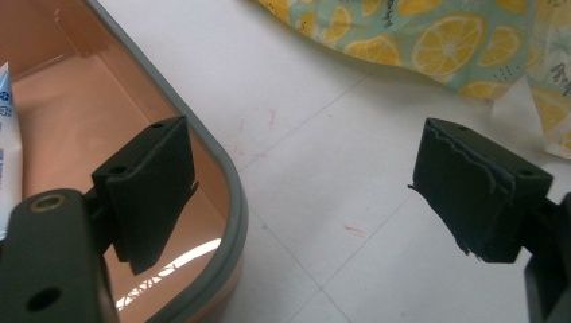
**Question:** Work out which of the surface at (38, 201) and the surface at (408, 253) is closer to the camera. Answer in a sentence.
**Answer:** The surface at (38, 201) is nearer.

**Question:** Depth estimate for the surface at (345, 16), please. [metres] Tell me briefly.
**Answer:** Around 0.241 m.

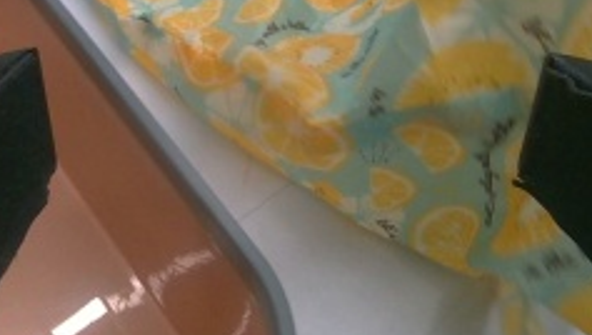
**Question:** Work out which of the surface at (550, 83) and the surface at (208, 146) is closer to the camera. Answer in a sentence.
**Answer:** The surface at (550, 83) is nearer.

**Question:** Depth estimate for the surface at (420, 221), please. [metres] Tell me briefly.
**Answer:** Around 0.240 m.

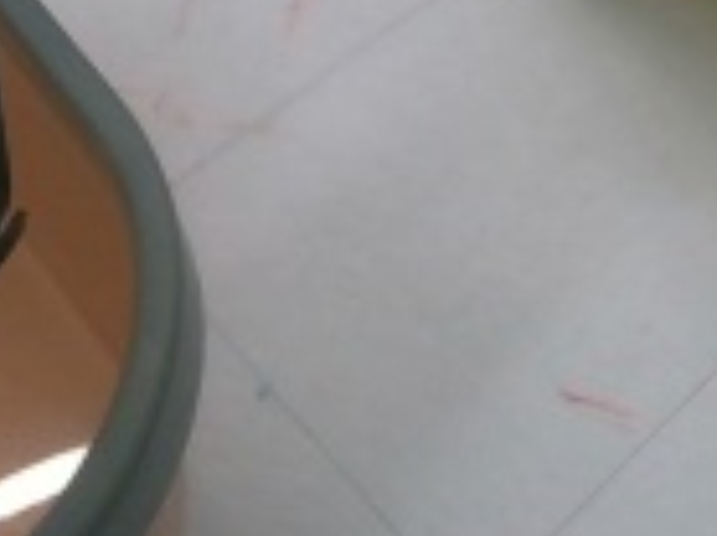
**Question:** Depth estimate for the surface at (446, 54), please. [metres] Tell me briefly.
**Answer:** Around 0.228 m.

